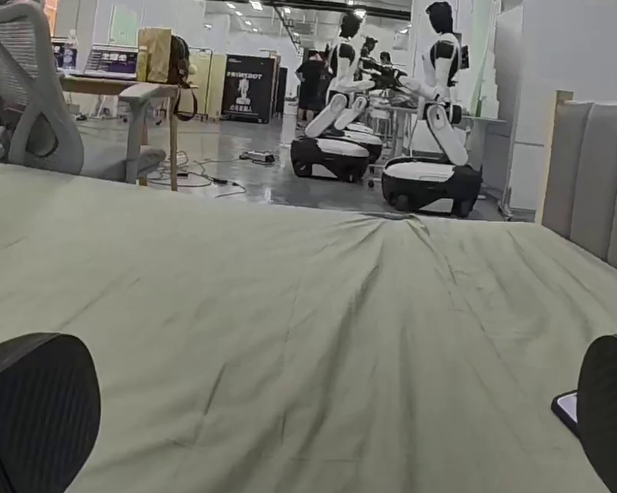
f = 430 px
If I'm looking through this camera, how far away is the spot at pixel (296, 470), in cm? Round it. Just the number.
34
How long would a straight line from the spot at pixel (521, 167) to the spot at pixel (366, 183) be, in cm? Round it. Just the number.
138
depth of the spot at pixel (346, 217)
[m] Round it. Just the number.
1.05
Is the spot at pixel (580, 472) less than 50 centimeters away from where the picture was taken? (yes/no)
yes
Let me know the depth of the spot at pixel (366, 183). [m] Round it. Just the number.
3.75
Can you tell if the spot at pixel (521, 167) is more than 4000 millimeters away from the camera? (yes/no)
no
